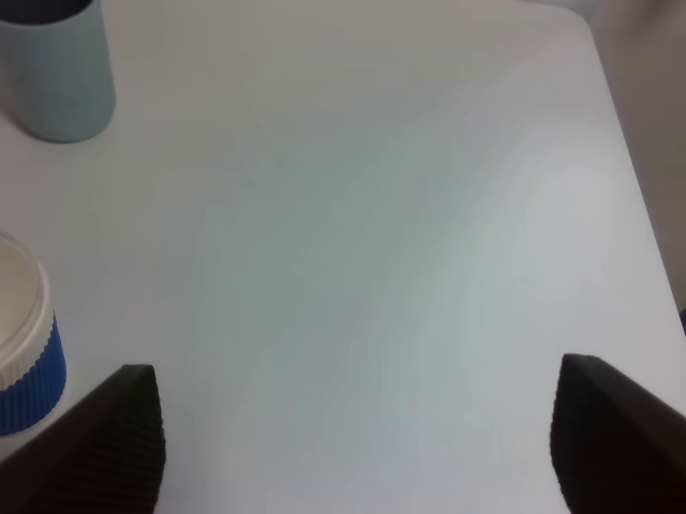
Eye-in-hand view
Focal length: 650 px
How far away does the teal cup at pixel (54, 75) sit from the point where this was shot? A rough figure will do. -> 44 cm.
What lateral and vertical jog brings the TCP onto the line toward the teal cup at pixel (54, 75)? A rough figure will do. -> Left by 18 cm, then up by 2 cm.
